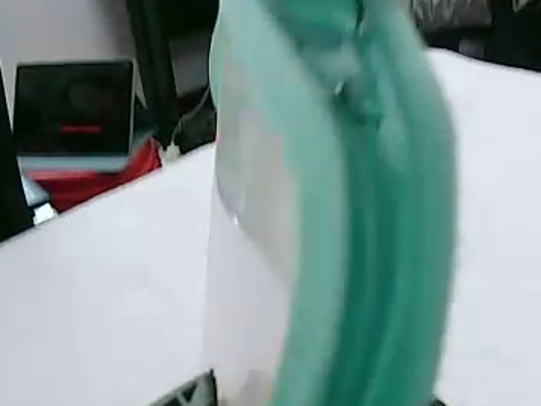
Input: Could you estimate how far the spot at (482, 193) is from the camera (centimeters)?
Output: 47.2 cm
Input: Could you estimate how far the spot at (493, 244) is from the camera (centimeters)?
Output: 41.9 cm
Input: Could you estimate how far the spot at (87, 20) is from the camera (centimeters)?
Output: 223.1 cm
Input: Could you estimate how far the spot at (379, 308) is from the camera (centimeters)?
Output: 9.0 cm
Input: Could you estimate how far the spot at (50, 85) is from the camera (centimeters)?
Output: 131.8 cm
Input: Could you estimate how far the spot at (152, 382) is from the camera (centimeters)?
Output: 34.5 cm
